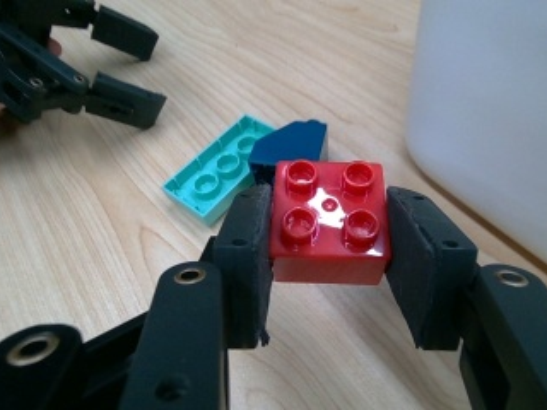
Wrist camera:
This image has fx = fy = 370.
In camera coordinates, the spot at pixel (426, 243) has a depth of 76 mm.
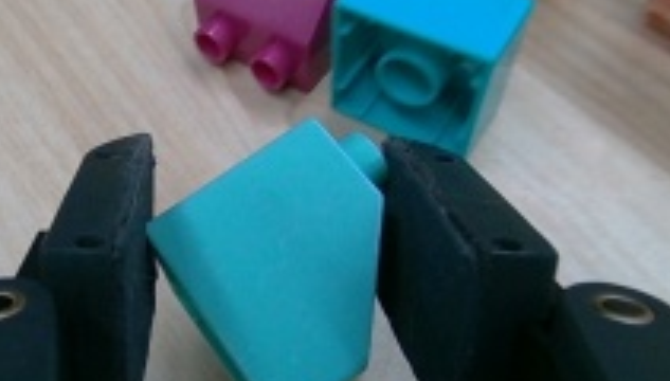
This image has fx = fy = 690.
In camera coordinates, the teal sloped brick @ (277, 258) has a depth of 91 mm.
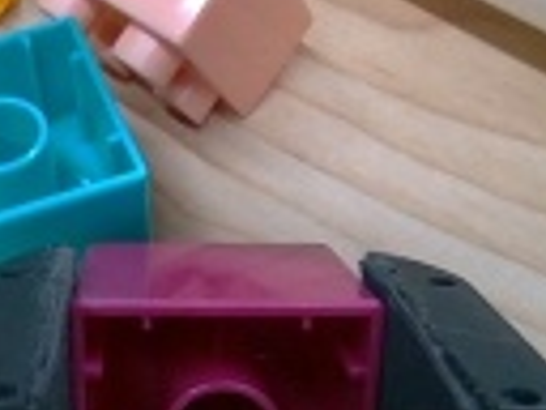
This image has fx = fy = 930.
In camera coordinates, the spot at pixel (130, 172) has a depth of 100 mm.
